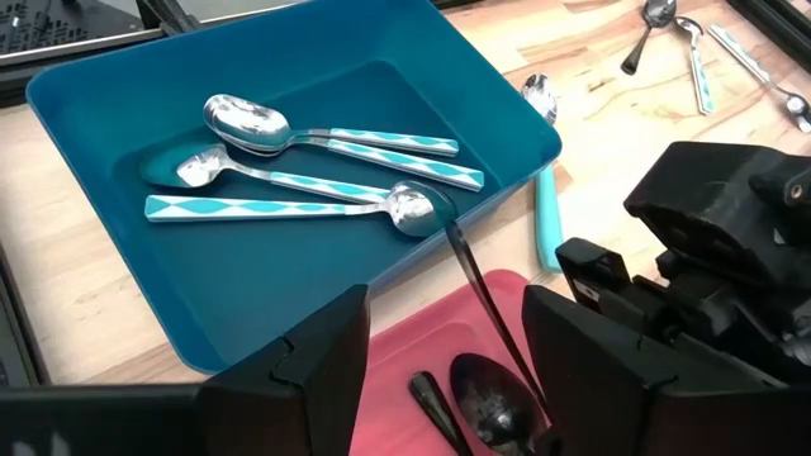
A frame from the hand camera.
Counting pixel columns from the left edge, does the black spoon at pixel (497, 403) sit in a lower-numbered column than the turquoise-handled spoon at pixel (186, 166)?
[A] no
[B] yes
[A] no
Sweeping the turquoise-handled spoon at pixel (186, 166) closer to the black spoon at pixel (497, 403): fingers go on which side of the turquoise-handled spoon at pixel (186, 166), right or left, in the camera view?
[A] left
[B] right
[A] left
